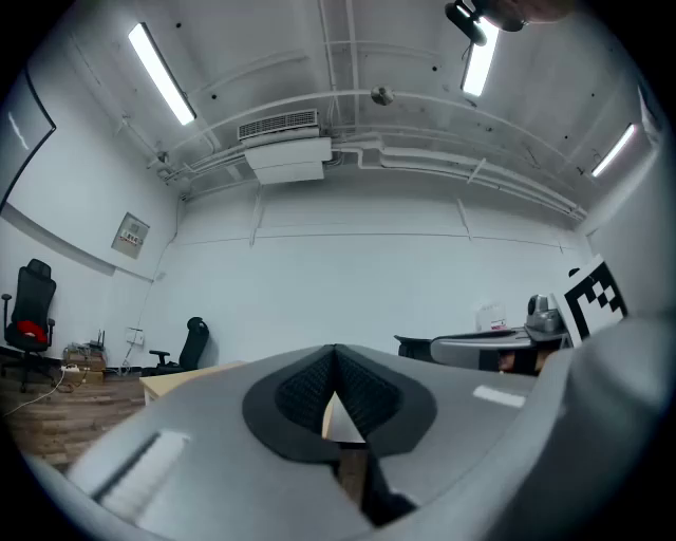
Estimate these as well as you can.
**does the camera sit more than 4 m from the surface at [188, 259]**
no

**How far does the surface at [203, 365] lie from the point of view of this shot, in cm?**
133.0 cm, roughly.

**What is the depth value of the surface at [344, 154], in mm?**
The depth is 2029 mm.

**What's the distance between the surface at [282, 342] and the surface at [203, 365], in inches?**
Looks like 42.3 in.

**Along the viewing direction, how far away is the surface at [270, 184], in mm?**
2191 mm or so.

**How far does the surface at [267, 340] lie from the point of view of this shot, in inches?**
Somewhere near 55.8 in.

